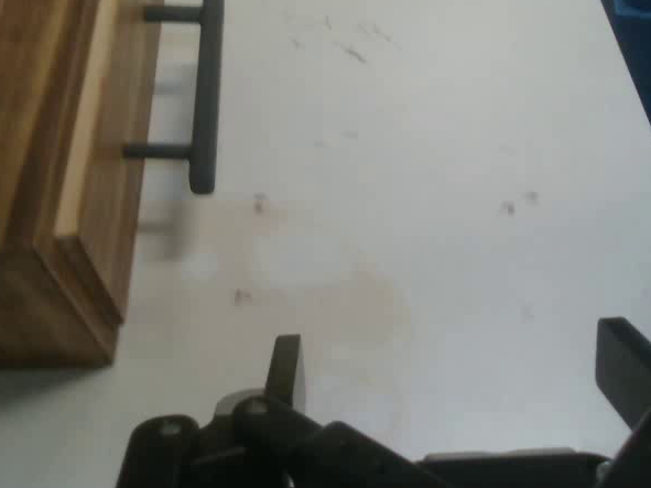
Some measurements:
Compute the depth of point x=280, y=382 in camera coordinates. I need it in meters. 0.148 m
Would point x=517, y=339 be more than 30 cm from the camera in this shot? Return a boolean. true
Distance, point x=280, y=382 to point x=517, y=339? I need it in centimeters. 30.8 cm
